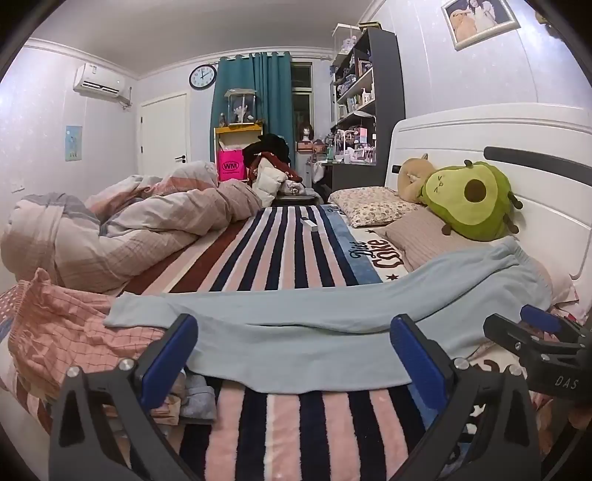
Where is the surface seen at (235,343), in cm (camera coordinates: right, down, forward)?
(-10.0, 15.9, 35.6)

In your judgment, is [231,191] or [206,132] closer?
[231,191]

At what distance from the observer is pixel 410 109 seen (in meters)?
1.276

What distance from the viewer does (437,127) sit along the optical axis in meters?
0.890

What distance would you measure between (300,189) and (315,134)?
128.5 centimetres

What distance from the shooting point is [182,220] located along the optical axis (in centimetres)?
76.2

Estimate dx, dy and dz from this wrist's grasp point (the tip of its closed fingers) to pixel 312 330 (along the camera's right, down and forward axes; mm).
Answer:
(33, 110, 255)

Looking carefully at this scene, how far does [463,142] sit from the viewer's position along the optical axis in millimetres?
720

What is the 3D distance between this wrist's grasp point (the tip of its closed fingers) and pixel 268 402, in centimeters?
21.2

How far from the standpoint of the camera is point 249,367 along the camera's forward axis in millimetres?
311

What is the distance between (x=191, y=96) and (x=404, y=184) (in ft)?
10.210

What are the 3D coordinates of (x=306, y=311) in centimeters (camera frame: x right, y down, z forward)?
(2.5, 12.6, 45.0)

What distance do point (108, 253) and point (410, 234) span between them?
0.911 m

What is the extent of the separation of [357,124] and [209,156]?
2024 mm

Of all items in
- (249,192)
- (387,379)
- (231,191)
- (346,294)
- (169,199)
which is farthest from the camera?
(249,192)

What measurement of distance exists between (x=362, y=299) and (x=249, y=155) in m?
2.081

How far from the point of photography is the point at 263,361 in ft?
1.072

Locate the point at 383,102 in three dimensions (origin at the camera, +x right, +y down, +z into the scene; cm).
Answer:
(65.7, -108.6, 132.6)

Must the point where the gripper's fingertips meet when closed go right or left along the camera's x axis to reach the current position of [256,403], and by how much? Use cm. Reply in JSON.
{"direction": "left", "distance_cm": 5.0}

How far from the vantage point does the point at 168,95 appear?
241.5 centimetres

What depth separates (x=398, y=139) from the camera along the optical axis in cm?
131.6

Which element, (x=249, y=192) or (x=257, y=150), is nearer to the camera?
(x=249, y=192)

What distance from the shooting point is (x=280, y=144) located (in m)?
2.116

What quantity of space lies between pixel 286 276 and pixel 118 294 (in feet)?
1.554

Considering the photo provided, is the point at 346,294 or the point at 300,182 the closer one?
the point at 346,294

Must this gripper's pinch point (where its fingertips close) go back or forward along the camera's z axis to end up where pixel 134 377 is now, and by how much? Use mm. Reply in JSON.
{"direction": "back", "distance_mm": 68}

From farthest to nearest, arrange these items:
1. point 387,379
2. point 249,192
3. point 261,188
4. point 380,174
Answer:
point 261,188, point 380,174, point 249,192, point 387,379
